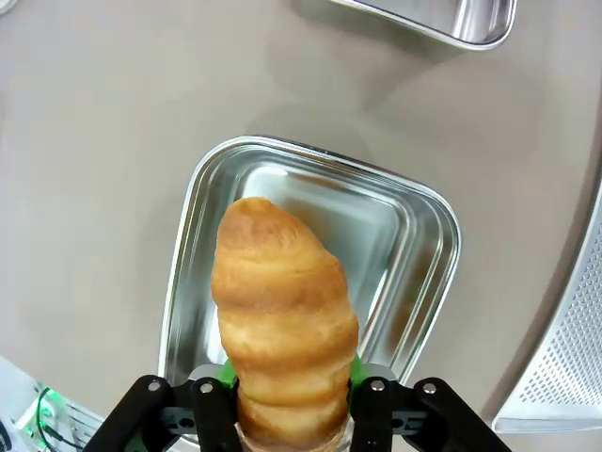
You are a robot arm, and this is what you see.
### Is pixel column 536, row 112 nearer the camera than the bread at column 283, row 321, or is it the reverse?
bread at column 283, row 321

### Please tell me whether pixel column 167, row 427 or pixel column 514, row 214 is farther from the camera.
pixel column 514, row 214

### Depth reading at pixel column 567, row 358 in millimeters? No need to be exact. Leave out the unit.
219

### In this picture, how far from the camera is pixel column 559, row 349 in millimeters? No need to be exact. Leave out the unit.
216

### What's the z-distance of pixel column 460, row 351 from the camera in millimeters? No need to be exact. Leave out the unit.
220

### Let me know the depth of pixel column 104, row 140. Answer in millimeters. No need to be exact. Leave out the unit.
193

